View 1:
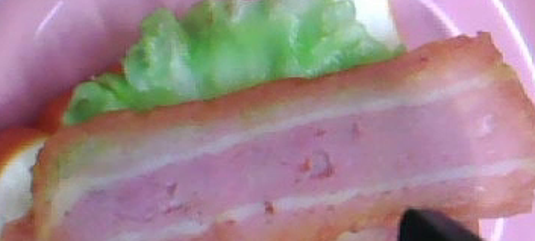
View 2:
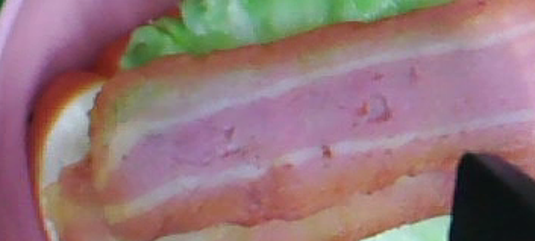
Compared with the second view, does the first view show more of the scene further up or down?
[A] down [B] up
B
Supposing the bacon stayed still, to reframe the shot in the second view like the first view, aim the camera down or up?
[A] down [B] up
B
